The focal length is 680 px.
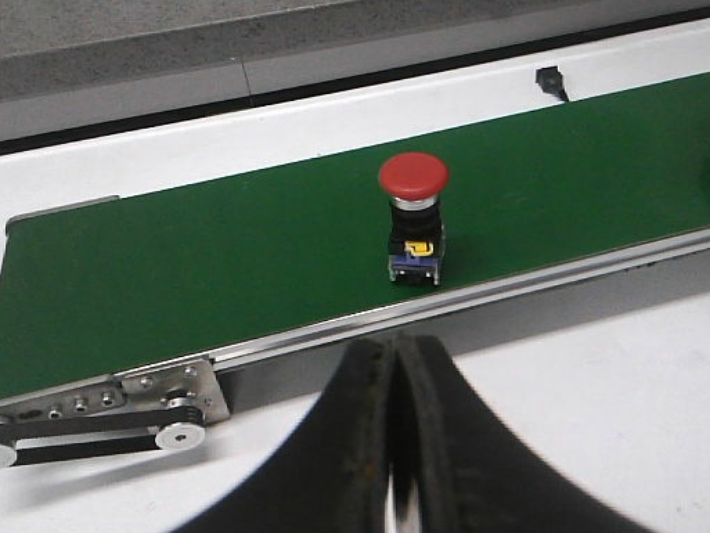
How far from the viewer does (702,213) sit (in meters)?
0.420

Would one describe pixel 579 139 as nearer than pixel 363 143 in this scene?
Yes

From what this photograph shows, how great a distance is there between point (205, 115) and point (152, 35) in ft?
0.328

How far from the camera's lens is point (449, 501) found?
71 mm

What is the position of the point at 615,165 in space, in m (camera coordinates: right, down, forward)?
(0.179, -0.069, 0.457)

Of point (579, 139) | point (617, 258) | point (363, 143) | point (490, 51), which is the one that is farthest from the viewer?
point (490, 51)

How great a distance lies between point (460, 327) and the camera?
1.542 ft

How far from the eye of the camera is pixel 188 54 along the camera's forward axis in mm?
610

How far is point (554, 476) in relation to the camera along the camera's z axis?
0.246 ft

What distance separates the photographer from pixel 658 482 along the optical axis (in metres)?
0.386

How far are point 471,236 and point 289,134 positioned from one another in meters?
0.263

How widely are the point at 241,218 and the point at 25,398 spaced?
0.165m

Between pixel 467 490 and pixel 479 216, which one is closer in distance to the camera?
pixel 467 490

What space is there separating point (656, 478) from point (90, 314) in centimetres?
34.5

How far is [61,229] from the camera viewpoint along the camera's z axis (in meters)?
0.476

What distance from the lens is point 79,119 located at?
648mm

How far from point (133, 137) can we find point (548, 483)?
2.092 ft

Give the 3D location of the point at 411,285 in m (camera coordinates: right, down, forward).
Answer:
(0.034, 0.012, 0.411)

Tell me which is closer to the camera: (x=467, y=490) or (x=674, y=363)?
(x=467, y=490)

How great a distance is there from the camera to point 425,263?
388 mm

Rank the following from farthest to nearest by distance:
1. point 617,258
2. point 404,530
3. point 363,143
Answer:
point 363,143
point 617,258
point 404,530

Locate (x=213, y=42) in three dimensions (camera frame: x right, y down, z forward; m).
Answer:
(-0.126, -0.200, 0.605)

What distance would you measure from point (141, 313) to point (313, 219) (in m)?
0.122
